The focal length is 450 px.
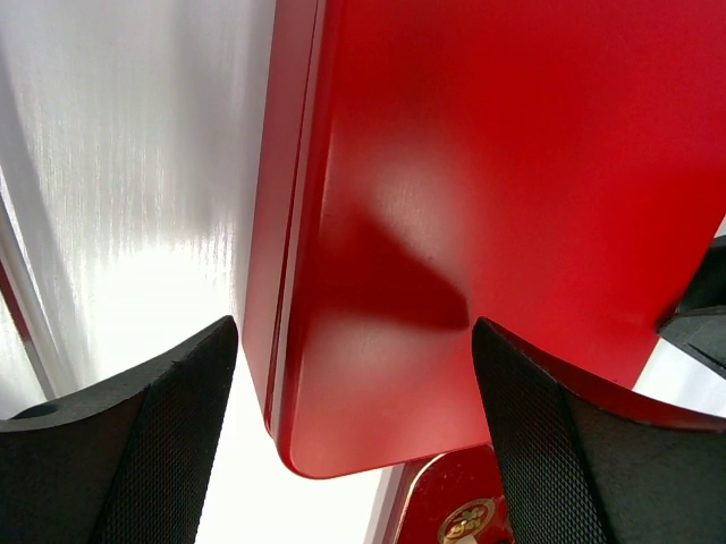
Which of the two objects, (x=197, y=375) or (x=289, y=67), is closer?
(x=197, y=375)

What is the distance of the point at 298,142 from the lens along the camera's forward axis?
0.389 ft

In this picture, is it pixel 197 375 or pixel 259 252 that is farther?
pixel 259 252

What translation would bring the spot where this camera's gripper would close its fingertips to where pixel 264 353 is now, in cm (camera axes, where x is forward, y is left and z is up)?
(1.0, 3.2, -1.0)

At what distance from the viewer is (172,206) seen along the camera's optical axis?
0.17 meters

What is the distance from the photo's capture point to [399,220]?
0.12 metres

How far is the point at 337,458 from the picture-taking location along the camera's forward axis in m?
0.16

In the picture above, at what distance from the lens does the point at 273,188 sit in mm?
147

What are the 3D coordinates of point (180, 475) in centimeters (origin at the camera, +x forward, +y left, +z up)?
(9.8, 4.1, -4.5)

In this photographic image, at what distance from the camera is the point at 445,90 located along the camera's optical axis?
11.3cm

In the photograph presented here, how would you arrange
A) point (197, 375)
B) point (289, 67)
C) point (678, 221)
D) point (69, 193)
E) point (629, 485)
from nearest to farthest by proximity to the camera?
1. point (629, 485)
2. point (197, 375)
3. point (289, 67)
4. point (69, 193)
5. point (678, 221)

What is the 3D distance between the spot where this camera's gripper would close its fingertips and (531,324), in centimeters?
6.8

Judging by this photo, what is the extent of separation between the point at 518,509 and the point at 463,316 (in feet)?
0.20

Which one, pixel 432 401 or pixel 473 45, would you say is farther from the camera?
pixel 432 401

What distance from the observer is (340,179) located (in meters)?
0.11

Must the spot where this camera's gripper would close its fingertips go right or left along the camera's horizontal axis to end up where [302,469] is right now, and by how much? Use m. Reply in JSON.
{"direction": "left", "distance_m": 0.018}

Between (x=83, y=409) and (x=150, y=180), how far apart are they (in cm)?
10.9

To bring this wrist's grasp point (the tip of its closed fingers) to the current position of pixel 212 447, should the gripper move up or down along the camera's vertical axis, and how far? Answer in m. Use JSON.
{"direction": "down", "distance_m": 0.029}

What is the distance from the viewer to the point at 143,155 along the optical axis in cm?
15.6

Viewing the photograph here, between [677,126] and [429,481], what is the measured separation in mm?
264

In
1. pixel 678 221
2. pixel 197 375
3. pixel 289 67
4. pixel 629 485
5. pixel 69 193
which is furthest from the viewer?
pixel 678 221

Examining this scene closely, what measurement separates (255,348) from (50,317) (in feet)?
0.26

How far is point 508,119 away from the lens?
12.4cm

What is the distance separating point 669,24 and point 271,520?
30.5 centimetres

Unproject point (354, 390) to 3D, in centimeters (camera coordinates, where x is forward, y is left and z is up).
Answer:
(14.7, 0.3, -3.8)

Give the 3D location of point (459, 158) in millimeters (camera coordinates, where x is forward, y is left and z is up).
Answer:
(124, -27, 32)

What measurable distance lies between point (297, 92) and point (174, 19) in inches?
2.33
